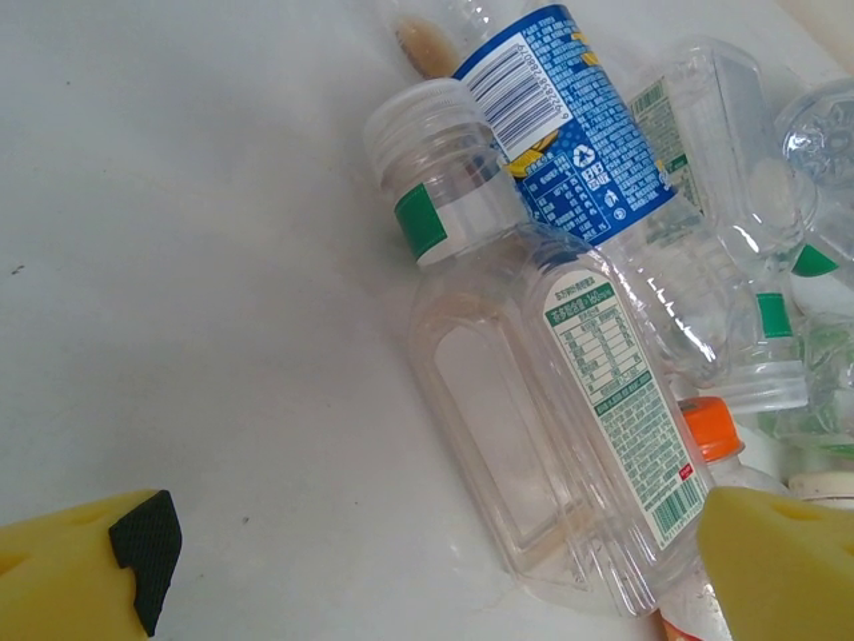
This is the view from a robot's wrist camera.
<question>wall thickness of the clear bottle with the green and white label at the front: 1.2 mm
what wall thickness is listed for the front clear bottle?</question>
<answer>1.2 mm</answer>
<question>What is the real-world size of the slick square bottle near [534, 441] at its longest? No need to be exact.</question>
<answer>~16 cm.</answer>
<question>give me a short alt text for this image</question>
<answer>Empty clear plastic bottles piled on a pale surface, with yellow gripper fingers at the bottom corners.</answer>
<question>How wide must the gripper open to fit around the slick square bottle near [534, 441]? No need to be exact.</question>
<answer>~7 cm.</answer>
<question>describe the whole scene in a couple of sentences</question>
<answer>A bunch of clear plastic bottles is piled up on the right side of a whitish surface, several with labels still on and one with an orange cap. The left side is mostly bare apart from a few dark specks. Two yellow gripper fingers poke in from the lower corners, the left one with a black pad.</answer>
